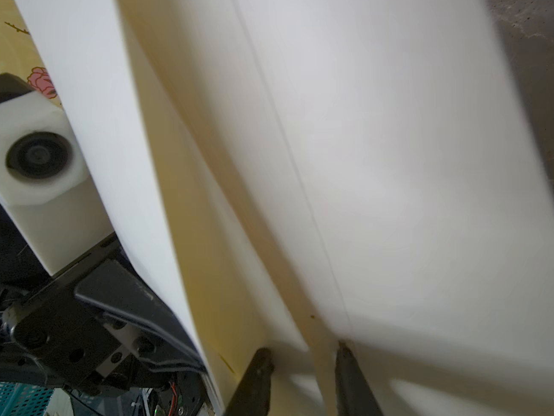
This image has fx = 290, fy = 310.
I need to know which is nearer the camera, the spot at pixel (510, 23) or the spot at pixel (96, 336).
The spot at pixel (96, 336).
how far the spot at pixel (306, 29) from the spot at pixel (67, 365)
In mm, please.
176 millimetres.
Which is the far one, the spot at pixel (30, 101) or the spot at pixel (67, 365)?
The spot at pixel (67, 365).
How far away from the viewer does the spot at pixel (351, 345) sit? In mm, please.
92 millimetres.
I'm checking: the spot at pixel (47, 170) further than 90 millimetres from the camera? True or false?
True.
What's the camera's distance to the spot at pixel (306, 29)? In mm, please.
42 millimetres.
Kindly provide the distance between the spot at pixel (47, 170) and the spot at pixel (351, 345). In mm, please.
128 millimetres.
